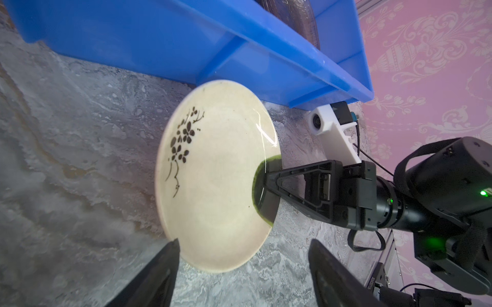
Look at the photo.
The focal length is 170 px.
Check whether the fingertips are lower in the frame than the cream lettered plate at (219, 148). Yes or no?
Yes.
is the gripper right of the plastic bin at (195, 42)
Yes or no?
Yes.
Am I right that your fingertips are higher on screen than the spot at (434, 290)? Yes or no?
Yes.
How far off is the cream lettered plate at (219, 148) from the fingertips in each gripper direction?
Left by 0.021 m / up by 0.017 m / forward by 0.083 m.
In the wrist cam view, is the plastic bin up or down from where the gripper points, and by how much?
Up by 0.096 m.
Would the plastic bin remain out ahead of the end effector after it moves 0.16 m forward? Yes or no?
No.
